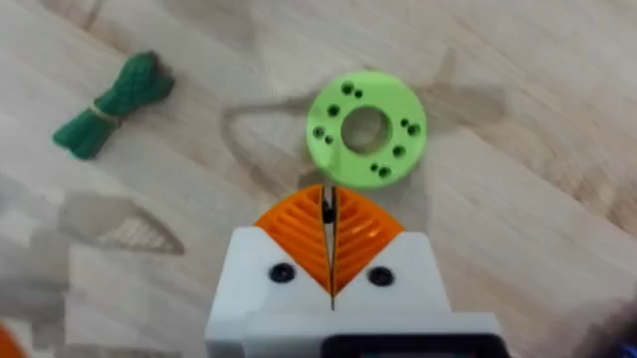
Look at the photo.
distance from camera to the surface at (154,309)? Roughly is fine.
31 centimetres
How far does the disc located at (365,128) lie from the point of view of this shot? Roughly is fine.
29 centimetres
What's the depth to the surface at (19,273)? Roughly is fine.
31 centimetres
distance from camera to the surface at (582,277)? Roughly is fine.
31 centimetres
Can you estimate how far the disc located at (365,128) is from the surface at (582,277)? Roughly is fine.
23 centimetres
Can you estimate how far the surface at (482,194) is from the surface at (28,101)? Roughly is fine.
37 centimetres
